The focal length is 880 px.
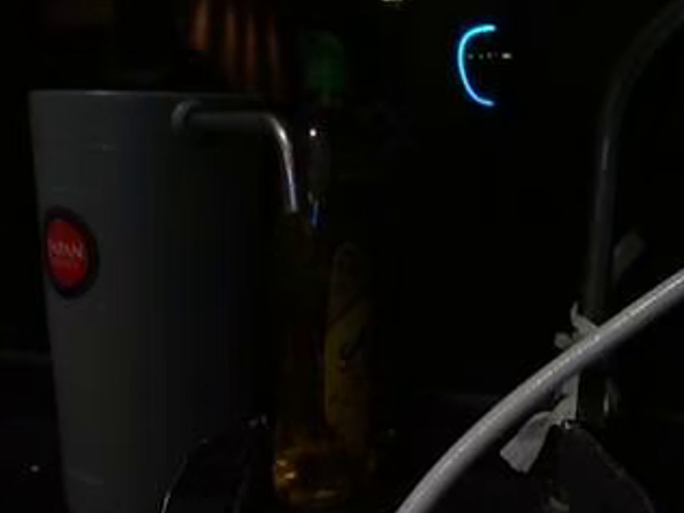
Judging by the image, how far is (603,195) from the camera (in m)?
0.46

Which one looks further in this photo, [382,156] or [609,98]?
[382,156]

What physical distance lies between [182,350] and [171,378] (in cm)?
1.6

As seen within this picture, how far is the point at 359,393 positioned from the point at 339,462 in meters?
0.04

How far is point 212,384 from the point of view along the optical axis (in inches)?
18.31

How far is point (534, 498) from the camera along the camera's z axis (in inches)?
19.85

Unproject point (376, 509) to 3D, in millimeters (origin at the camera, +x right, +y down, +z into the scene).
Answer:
(21, 149, 505)

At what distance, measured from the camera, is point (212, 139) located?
0.44 m

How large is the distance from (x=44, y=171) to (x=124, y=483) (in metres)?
0.17

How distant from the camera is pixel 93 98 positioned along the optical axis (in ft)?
1.41

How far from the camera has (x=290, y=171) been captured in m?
0.35

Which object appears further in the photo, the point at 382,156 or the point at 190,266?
the point at 382,156

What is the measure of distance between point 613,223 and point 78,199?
0.28 metres

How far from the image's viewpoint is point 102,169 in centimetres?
43.2

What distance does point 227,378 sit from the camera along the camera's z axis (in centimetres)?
47.0

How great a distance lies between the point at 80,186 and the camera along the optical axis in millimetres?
437

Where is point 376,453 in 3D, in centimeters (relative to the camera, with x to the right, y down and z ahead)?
(2.2, 12.2, 53.4)

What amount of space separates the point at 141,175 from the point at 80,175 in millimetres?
32

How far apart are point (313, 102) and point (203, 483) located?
1.407ft

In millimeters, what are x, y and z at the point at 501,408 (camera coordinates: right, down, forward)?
(70, 66, 377)
